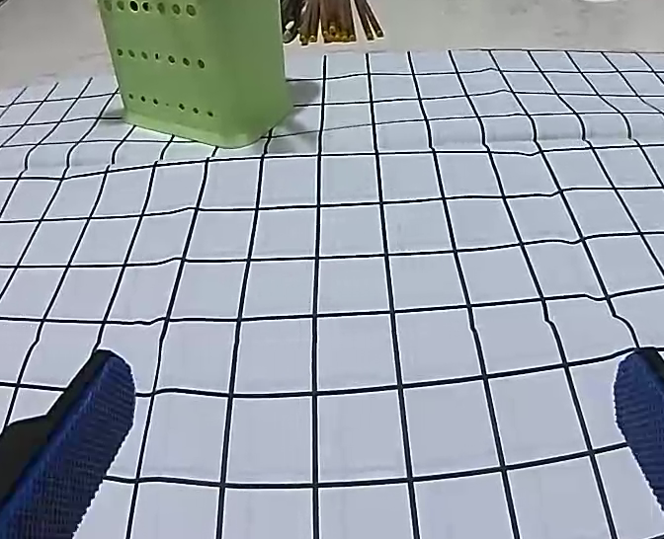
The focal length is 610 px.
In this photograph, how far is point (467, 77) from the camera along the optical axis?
1.650 feet

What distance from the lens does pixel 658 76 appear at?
1.624 ft

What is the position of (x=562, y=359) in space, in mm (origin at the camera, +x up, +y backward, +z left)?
(-46, -280, -111)

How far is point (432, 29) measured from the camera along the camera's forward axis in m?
0.59

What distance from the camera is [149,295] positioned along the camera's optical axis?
334 millimetres

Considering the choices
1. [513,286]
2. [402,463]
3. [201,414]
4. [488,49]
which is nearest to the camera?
[402,463]

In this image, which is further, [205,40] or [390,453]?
[205,40]

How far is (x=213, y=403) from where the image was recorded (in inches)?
11.02

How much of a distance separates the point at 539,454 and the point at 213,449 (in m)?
0.14

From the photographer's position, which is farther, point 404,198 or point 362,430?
point 404,198

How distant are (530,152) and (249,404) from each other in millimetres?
264

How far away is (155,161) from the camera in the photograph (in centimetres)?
43.0

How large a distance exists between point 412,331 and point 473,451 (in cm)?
7.4

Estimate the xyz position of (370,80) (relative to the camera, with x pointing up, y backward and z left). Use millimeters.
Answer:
(163, -508, -32)

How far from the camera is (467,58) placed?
20.85 inches

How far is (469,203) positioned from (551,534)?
0.22m

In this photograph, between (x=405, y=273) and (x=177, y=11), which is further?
(x=177, y=11)

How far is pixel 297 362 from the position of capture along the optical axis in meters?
0.30

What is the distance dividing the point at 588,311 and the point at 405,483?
0.443 ft

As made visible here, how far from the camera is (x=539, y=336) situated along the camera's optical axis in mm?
291

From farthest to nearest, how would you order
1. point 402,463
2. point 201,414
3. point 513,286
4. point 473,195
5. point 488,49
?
point 488,49
point 473,195
point 513,286
point 201,414
point 402,463

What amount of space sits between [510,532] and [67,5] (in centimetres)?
87.1

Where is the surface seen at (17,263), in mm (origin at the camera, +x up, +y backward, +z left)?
(-1, -361, 206)
